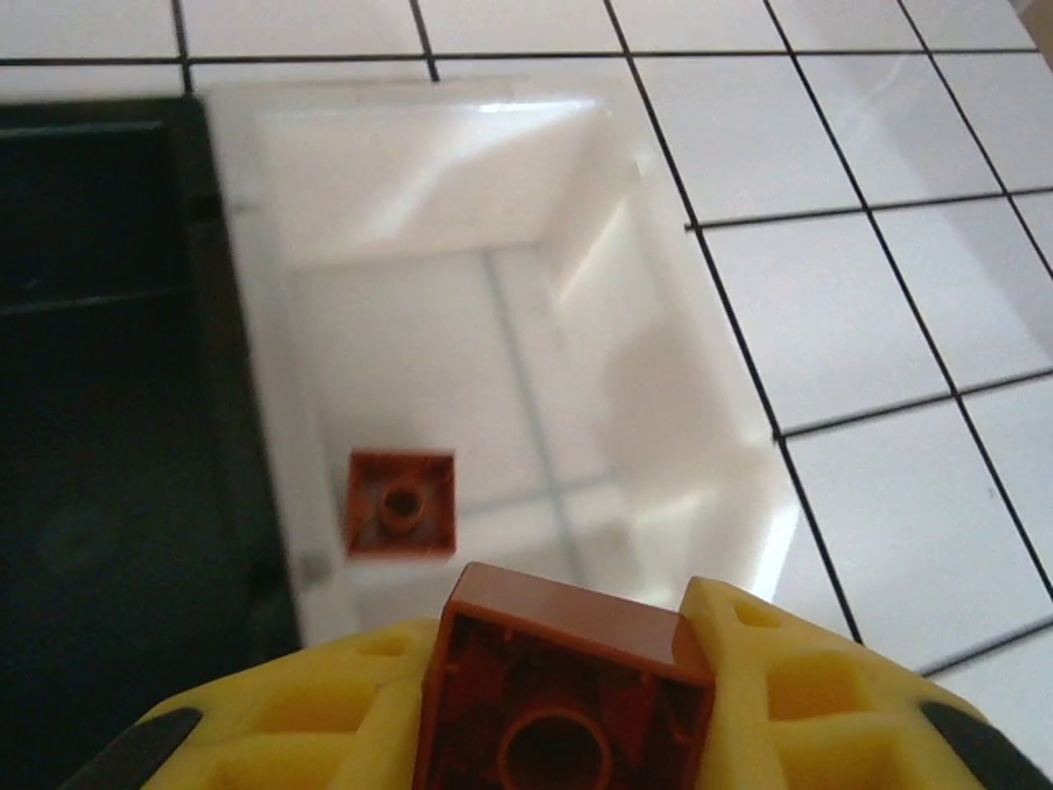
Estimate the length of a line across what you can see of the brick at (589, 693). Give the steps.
Actual size ≈ 2.9 cm
Endpoints: (427, 673), (709, 708)
Apparent size = sqrt((709 - 427)^2 + (708 - 673)^2) = 284 px
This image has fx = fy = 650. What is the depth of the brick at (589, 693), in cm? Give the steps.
Distance = focal length * actual size / apparent size = 650 * 2.9 / 284 = 6.6 cm
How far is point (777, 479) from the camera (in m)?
0.165
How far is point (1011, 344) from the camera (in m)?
0.313
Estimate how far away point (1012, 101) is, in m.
0.383
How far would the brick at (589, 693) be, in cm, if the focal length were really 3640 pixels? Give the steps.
Distance = focal length * actual size / apparent size = 3640 * 2.9 / 284 = 37.2 cm
